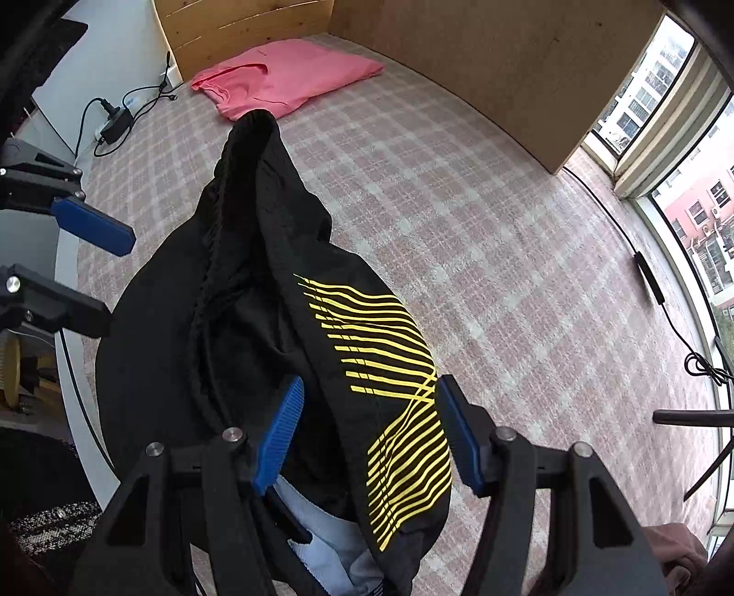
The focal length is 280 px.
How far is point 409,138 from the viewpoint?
23.9 cm

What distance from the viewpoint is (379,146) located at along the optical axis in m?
0.235

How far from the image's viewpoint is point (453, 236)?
205 mm

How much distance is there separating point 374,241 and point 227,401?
14.7 centimetres

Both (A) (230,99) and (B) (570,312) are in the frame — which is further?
(A) (230,99)

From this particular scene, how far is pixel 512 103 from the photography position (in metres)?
0.235

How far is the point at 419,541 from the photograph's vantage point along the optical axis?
0.123 meters

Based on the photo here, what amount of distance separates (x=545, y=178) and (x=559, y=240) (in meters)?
0.081

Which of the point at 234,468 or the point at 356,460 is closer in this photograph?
the point at 234,468

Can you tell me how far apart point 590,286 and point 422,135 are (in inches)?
8.51

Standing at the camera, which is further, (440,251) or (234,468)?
(440,251)

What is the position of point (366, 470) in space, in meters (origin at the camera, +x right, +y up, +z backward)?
(-0.001, -0.081, -0.122)

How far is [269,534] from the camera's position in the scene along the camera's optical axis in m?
0.120

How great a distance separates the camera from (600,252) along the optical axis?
20.7 centimetres

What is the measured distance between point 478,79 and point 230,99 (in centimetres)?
31.8

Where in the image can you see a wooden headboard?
(482,60)

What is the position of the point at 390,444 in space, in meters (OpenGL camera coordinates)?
(0.011, -0.071, -0.132)

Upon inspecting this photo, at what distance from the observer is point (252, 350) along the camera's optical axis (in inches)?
6.13
